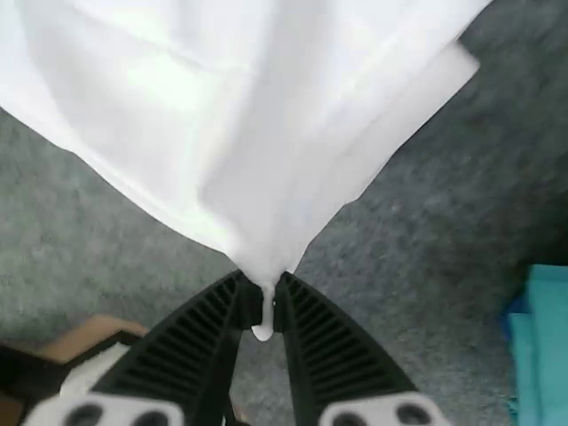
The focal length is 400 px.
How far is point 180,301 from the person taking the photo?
237 millimetres

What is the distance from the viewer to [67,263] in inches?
9.02

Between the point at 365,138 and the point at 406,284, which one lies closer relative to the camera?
the point at 365,138

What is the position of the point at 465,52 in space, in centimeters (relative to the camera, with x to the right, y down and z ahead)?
(7.0, -6.6, 16.4)

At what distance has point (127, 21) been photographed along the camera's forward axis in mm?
158

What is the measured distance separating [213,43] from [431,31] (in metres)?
0.085

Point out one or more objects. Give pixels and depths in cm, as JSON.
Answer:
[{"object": "white shirt", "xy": [239, 134], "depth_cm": 17.0}]

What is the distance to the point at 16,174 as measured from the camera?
0.204 m

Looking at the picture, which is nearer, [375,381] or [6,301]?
[375,381]

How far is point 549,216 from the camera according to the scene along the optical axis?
19.7 cm

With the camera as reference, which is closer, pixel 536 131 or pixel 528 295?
pixel 528 295

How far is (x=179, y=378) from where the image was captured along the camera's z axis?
0.277 ft

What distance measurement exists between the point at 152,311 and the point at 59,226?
71 millimetres

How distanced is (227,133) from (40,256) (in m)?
0.141

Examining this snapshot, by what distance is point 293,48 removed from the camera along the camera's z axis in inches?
6.24

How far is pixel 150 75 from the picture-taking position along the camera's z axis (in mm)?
168

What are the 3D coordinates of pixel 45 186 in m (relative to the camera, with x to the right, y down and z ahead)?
(-0.127, -0.014, 0.206)

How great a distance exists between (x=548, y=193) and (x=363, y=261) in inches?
3.72
